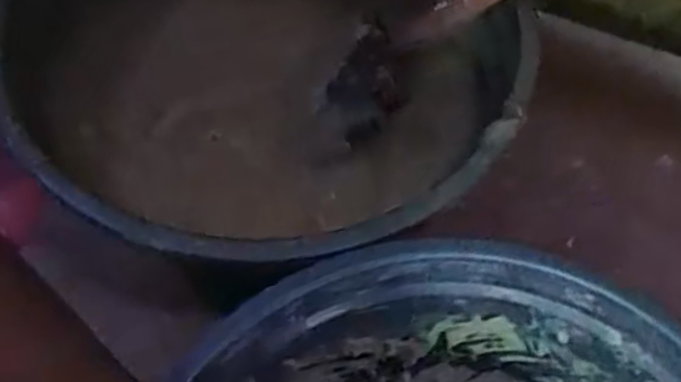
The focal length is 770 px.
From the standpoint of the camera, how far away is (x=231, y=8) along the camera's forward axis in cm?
79.3

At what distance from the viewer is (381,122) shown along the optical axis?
2.080 feet

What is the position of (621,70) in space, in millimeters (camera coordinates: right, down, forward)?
(285, -122, 760)

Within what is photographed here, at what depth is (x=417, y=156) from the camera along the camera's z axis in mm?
633

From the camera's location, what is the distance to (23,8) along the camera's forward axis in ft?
2.46

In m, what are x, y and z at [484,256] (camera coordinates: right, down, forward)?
(0.094, 0.042, 0.499)

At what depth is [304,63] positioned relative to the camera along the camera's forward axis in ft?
2.30

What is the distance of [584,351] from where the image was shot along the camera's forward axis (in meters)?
0.54

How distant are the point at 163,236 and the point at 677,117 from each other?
508mm

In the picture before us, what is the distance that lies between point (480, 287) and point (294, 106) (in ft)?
0.83

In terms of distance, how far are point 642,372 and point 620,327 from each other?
0.04 m

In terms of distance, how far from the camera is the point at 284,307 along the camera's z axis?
1.608 feet

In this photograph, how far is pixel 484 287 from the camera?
0.52 meters

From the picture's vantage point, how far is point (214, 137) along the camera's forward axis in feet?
2.21

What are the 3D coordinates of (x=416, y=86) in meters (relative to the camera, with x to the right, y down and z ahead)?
(0.063, -0.086, 0.628)

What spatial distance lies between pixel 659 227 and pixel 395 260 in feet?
1.07
